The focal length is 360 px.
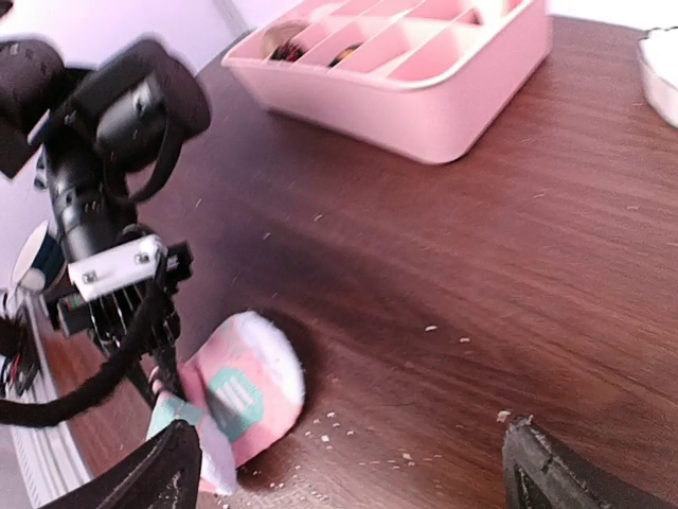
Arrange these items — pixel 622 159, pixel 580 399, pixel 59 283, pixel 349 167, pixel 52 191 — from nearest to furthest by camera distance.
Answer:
pixel 580 399 < pixel 52 191 < pixel 622 159 < pixel 349 167 < pixel 59 283

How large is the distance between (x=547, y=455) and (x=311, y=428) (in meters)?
0.158

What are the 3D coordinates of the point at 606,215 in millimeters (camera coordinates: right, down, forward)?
(174, -24, 194)

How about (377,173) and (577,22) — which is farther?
(577,22)

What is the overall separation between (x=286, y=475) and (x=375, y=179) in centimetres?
22.5

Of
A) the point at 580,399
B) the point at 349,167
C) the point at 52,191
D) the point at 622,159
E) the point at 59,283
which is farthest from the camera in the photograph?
the point at 59,283

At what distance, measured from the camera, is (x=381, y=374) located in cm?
20.1

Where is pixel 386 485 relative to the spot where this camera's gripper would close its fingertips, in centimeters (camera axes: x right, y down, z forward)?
(2.1, 7.1, 7.3)

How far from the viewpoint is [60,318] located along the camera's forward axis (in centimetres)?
15.6

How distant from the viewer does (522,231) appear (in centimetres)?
21.3

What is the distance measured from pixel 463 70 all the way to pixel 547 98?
0.127 meters

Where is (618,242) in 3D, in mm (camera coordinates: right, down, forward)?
(174, -6, 182)

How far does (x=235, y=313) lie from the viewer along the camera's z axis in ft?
0.873

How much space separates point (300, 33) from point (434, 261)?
335mm

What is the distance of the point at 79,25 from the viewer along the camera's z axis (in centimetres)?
46.0

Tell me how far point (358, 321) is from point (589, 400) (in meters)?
0.147

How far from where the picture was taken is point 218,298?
28.1cm

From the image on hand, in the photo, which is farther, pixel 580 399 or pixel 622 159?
pixel 622 159

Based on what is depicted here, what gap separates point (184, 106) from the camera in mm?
175

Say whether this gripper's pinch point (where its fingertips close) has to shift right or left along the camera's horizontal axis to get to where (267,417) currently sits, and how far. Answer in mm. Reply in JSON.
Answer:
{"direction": "left", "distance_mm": 49}

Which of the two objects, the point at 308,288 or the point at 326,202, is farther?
the point at 326,202

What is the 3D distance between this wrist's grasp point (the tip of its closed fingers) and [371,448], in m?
0.104

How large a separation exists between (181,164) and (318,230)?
0.269 meters

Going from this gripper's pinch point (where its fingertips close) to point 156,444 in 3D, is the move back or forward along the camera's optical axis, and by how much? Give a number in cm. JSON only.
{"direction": "back", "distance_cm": 1.8}

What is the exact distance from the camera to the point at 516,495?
7.8 cm

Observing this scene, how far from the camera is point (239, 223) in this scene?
321mm

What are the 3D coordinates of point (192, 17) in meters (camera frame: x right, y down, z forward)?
(-0.339, -0.523, 0.635)
